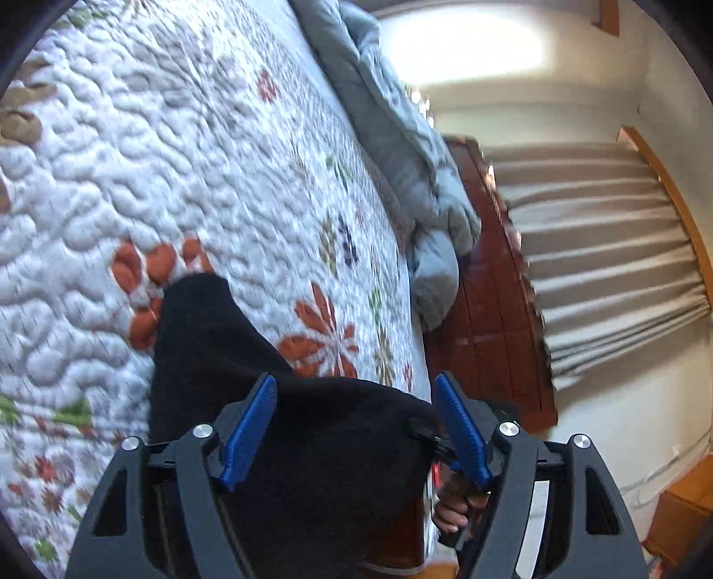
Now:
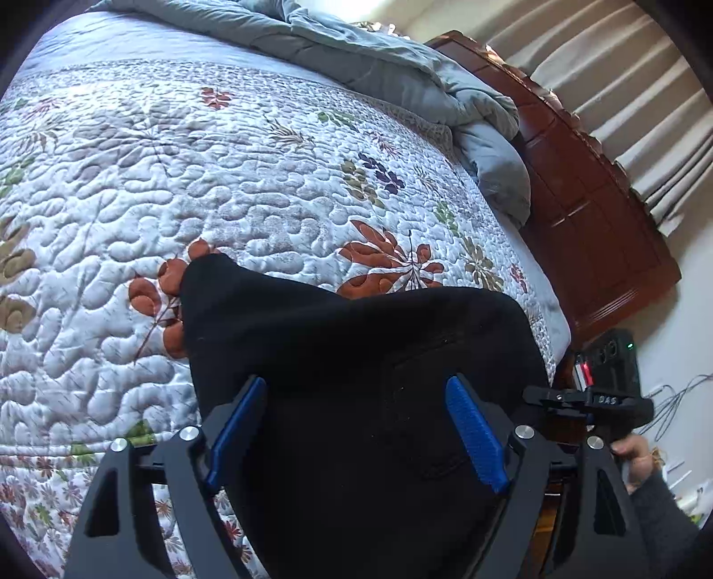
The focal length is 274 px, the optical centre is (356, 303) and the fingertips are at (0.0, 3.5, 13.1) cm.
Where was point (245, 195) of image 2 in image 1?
[247, 211]
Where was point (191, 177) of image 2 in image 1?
[213, 161]
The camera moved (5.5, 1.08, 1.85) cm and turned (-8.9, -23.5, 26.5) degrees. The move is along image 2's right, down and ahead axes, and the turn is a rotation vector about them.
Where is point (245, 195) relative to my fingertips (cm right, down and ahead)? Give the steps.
In image 1: (247, 211)
Lens distortion: large, but it mostly cancels out here
Corrected for the turn = (247, 211) rotated by (8.9, 23.5, -26.5) degrees = (322, 206)
Disparity in x = 322 − 245 = 77 px
Pixels from centre = 322 − 356 = -34 px
Depth = (focal length × move right − pixels from centre × move ahead) ÷ disparity = (274 × 5.5 − (-34) × 1.85) ÷ 77 = (1507 − (-62.9)) ÷ 77 = 1569.9 ÷ 77 = 20.4 cm
Right of the camera ≈ -9.3 cm
Down from the camera ≈ -9.1 cm
From the fingertips = (right, down, depth) − fingertips = (-9.3, -9.1, 20.4) − (0.0, 3.5, 13.1) = (-9.3, -12.6, 7.3) cm
Between the fingers? no
